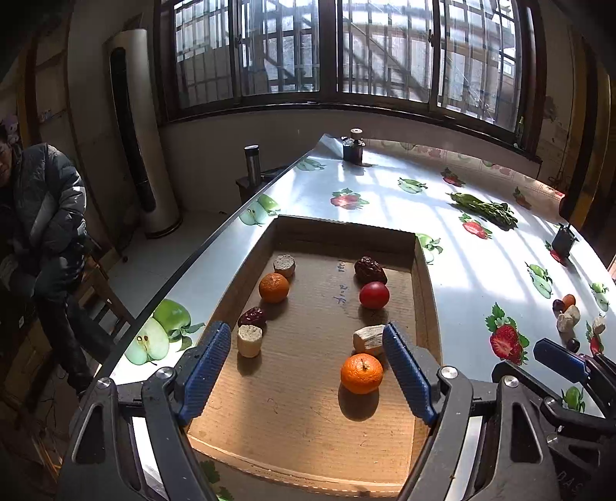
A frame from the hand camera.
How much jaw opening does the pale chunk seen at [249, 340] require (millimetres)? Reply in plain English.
Around 24mm, I'd say.
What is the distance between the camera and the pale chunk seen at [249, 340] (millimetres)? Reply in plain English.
200mm or so.
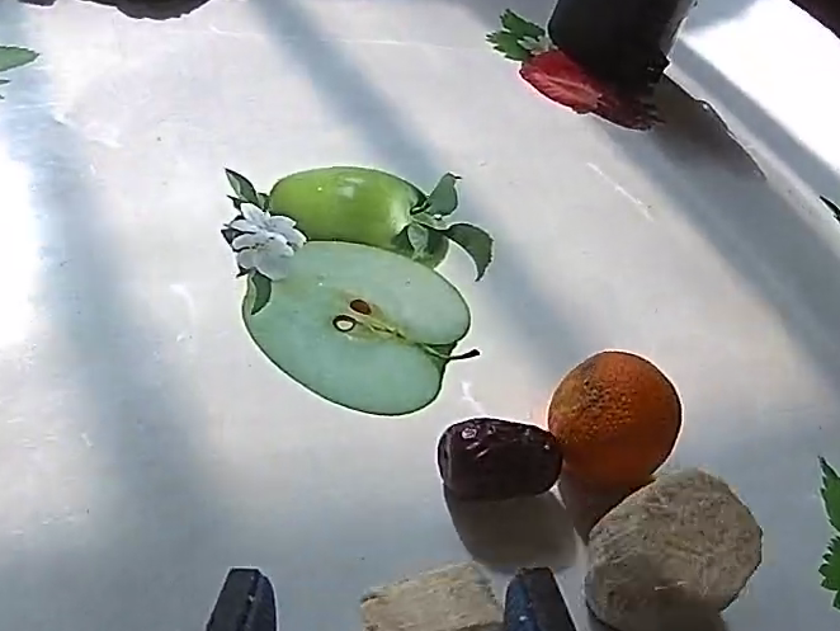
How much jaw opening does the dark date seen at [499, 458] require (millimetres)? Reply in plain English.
Around 18mm, I'd say.
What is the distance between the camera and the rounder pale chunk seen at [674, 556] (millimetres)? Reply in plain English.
142mm or so.
